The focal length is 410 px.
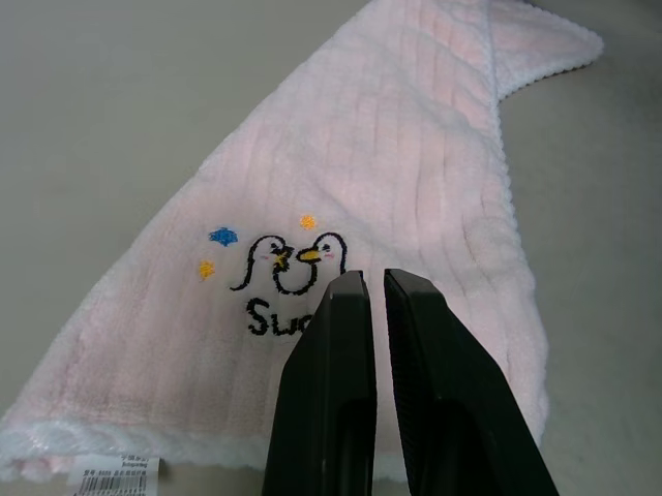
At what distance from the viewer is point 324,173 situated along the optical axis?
176 millimetres

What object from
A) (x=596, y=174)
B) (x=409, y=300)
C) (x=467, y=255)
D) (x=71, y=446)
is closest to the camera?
(x=409, y=300)

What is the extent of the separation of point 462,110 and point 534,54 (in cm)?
11.4

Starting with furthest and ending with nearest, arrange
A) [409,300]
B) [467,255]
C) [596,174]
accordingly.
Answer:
[596,174], [467,255], [409,300]

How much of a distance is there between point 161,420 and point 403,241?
106 millimetres

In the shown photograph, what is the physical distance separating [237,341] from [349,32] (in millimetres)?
202

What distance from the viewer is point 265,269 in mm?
146

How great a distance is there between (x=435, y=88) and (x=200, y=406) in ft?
0.652

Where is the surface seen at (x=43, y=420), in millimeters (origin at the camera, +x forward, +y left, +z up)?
(109, 78, -46)

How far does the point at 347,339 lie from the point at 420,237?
10.6 cm

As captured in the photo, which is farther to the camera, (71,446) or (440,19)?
(440,19)

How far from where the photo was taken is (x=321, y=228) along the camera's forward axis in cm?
15.7

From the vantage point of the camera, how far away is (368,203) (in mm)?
172

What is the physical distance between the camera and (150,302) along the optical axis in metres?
0.132

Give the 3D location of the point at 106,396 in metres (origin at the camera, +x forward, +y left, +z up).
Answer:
(0.113, 0.063, -0.041)

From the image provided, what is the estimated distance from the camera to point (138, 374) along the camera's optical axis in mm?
118

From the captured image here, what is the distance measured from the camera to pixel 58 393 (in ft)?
0.365

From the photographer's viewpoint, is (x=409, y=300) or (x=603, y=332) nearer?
(x=409, y=300)

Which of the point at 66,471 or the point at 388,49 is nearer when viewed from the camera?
the point at 66,471

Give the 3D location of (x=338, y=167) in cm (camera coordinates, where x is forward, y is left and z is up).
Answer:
(18.1, -0.3, 3.6)

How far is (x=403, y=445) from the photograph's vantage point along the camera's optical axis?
3.09 inches

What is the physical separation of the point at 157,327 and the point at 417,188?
4.67 inches

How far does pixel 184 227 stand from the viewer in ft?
0.496
